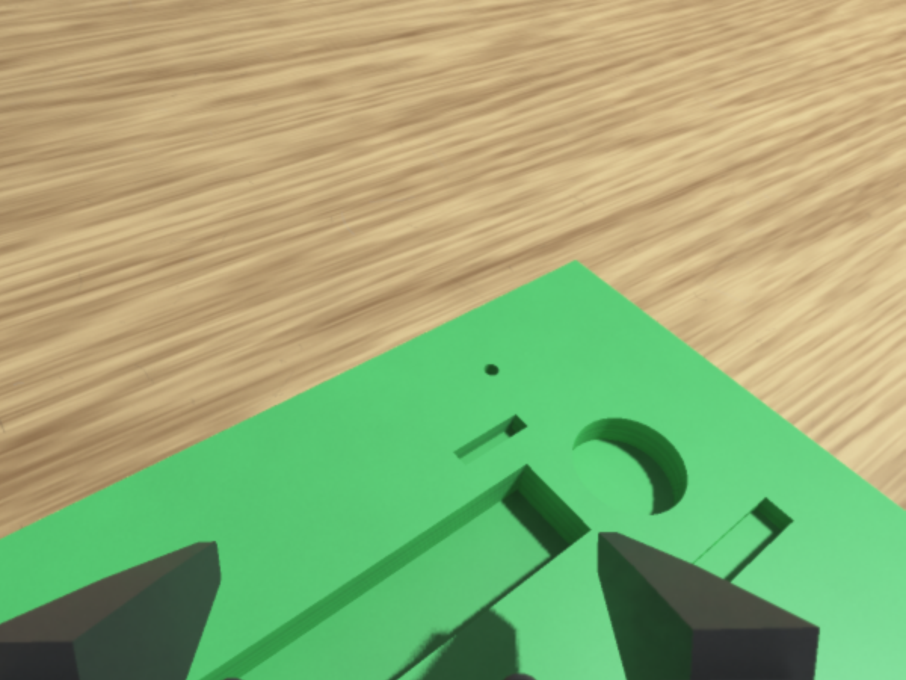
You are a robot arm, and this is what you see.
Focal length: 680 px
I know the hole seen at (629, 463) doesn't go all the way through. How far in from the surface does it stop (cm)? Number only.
1.1
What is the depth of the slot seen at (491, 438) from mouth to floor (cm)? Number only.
0.6
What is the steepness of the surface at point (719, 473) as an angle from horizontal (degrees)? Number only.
0
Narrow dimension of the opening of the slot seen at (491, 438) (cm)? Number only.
0.5
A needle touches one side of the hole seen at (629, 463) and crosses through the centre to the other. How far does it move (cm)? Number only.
3.2
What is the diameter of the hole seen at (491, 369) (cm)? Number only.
0.5
